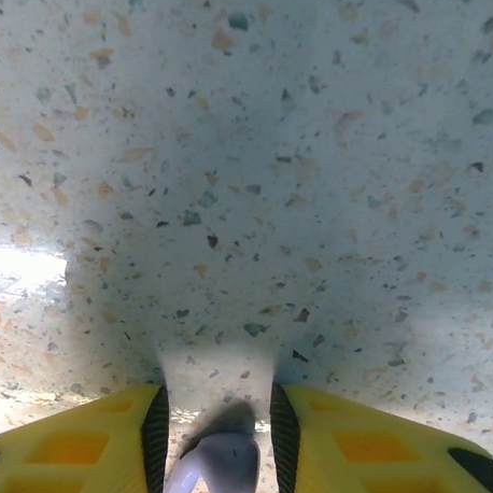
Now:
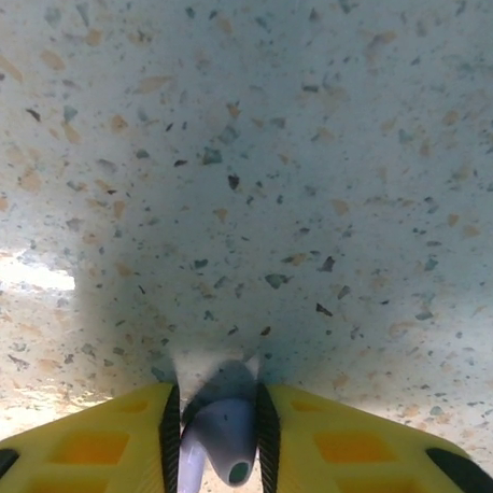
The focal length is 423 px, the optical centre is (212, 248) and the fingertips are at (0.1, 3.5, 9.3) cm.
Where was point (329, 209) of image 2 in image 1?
[304, 266]
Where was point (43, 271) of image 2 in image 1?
[35, 318]
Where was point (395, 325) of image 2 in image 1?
[369, 371]
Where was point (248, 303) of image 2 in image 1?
[227, 349]
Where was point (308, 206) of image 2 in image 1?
[283, 263]
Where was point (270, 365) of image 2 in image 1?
[250, 405]
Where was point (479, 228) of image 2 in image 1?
[446, 284]
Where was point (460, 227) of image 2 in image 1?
[428, 283]
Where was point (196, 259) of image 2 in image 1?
[178, 310]
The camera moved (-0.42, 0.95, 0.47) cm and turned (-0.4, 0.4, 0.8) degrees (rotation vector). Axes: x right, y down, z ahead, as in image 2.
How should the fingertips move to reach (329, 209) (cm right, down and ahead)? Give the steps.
Same point in image 1: (304, 266)
Lens distortion: small
Corrected for the turn = (304, 266) rotated by (0.4, -0.4, -0.8) degrees = (301, 262)
Shift in y = 262 - 209 = 53 px
Pixels from centre = 262 - 248 = 14 px
Depth = (focal length * move down - pixels from centre * move ahead) / shift = (423 * 0.95 - 14 * 0.47) / 53 = (401.85 - 6.58) / 53 = 395.27 / 53 = 7.5 cm
Right of the camera = (x - centre x) * depth / focal length = (329 - 212) * 7.5 / 423 = 2.1 cm
Down from the camera = (y - centre y) * depth / focal length = (209 - 248) * 7.5 / 423 = -0.7 cm
Offset = (right, down, depth) - fingertips = (2.1, -0.7, 7.5) - (0.1, 3.5, 9.3) = (2.0, -4.2, -1.8) cm
Between the fingers? no
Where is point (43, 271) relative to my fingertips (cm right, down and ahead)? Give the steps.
Same point in image 1: (35, 318)
Lens distortion: small
Corrected for the turn = (35, 318) rotated by (0.4, -0.4, -0.8) degrees = (33, 318)
Shift in y = 318 - 271 = 47 px
Pixels from centre = 318 - 248 = 70 px
Depth = (focal length * move down - pixels from centre * move ahead) / shift = (423 * 0.95 - 70 * 0.47) / 47 = (401.85 - 32.9) / 47 = 368.95 / 47 = 7.8 cm
Right of the camera = (x - centre x) * depth / focal length = (43 - 212) * 7.8 / 423 = -3.1 cm
Down from the camera = (y - centre y) * depth / focal length = (271 - 248) * 7.8 / 423 = 0.4 cm
Offset = (right, down, depth) - fingertips = (-3.1, 0.4, 7.8) - (0.1, 3.5, 9.3) = (-3.2, -3.1, -1.5) cm
Between the fingers? no
